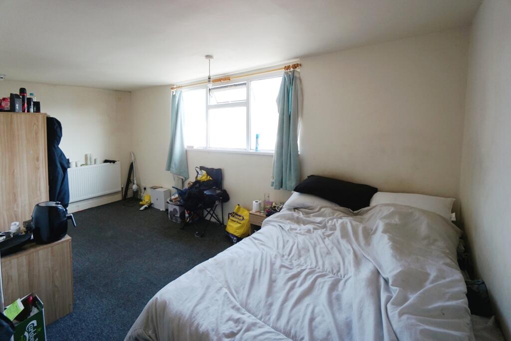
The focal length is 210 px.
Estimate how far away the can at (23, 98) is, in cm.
192.0
